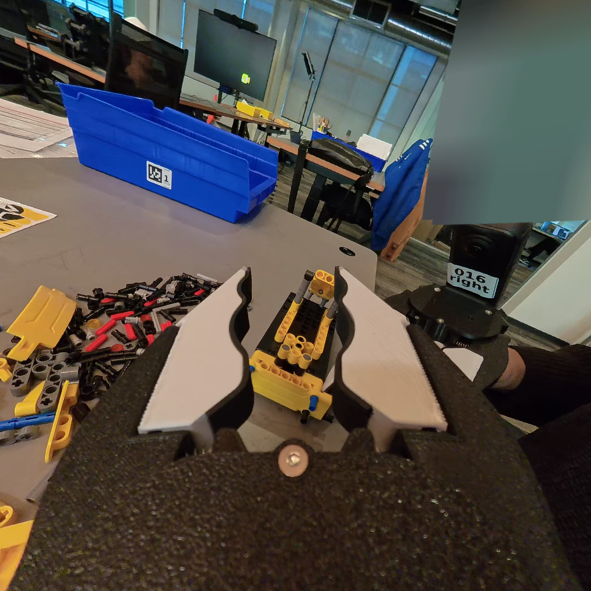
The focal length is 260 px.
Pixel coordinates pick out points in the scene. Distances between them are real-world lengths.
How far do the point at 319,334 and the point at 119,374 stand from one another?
0.477ft

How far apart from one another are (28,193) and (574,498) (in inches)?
22.21

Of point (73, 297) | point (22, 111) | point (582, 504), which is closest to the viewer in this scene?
point (582, 504)

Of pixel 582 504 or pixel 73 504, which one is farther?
pixel 582 504

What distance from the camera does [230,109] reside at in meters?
3.34

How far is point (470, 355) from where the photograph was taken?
191 millimetres

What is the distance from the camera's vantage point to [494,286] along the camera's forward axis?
0.21 metres

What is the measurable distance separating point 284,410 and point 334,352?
91 mm

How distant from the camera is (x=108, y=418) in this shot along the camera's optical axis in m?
0.06

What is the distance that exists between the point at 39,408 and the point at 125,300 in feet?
0.32

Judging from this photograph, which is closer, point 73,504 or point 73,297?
point 73,504

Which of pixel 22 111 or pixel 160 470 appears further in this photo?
pixel 22 111

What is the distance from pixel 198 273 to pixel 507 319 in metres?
3.23

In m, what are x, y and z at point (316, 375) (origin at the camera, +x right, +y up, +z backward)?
(0.016, -0.060, -0.194)

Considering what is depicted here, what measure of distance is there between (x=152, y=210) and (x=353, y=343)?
391 millimetres

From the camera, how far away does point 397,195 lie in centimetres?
174.5

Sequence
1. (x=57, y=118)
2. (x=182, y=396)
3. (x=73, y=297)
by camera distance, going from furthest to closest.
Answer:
(x=57, y=118) → (x=73, y=297) → (x=182, y=396)

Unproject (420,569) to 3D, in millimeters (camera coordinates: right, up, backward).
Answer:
(19, -42, -39)

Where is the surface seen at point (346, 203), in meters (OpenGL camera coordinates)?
(0.378, 0.678, -1.909)

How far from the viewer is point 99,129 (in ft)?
1.24

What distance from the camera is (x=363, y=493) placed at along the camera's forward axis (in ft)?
0.15

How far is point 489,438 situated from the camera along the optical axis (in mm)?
60

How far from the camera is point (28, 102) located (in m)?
2.82
